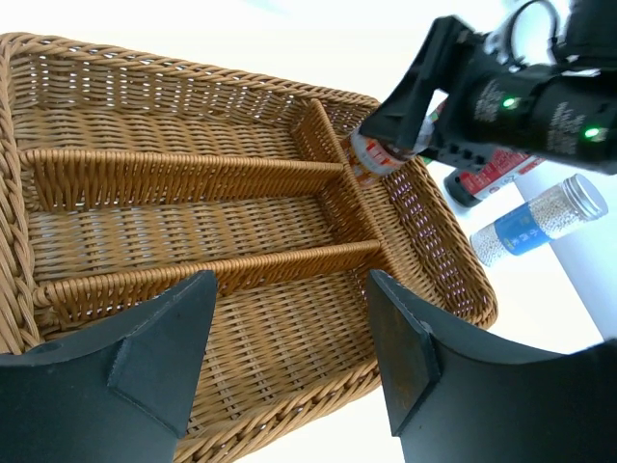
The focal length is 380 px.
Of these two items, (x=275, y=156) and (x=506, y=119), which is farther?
(x=275, y=156)

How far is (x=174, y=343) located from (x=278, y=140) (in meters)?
0.332

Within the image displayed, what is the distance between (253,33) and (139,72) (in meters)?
0.264

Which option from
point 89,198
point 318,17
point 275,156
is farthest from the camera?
point 318,17

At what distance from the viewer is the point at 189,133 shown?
1.145ft

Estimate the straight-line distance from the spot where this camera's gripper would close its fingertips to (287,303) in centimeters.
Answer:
16.9

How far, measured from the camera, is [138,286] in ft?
0.698

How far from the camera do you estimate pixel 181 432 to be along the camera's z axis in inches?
4.30

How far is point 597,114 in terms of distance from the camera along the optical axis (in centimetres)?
21.7

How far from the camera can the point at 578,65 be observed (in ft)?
0.729

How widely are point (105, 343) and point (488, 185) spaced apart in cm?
55.2

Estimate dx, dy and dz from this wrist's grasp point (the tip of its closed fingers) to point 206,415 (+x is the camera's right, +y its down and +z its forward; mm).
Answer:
(-57, 99, 93)

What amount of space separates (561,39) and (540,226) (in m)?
0.285

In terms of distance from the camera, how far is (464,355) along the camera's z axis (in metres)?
0.064

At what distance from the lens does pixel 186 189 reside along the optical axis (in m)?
0.294

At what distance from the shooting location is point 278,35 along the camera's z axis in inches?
21.11

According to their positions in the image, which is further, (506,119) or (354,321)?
(354,321)

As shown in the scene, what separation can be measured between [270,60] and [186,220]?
0.294m

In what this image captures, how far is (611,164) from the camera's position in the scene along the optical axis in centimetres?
22.3

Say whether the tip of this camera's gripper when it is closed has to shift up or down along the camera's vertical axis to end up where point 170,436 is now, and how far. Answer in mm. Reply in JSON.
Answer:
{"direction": "down", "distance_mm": 37}

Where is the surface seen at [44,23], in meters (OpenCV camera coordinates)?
(-0.232, -0.192, 0.336)

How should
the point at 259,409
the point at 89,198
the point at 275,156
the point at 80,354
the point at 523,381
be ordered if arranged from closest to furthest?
the point at 523,381
the point at 80,354
the point at 259,409
the point at 89,198
the point at 275,156

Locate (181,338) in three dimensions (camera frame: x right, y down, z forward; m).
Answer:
(-0.035, 0.029, 0.109)

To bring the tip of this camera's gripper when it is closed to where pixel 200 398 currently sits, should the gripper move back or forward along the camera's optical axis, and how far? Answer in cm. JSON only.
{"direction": "forward", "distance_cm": 9.5}

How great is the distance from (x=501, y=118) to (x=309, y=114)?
0.191 metres

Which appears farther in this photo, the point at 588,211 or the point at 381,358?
the point at 588,211

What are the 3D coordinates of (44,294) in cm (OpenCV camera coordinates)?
(-12.4, 2.8, 18.0)
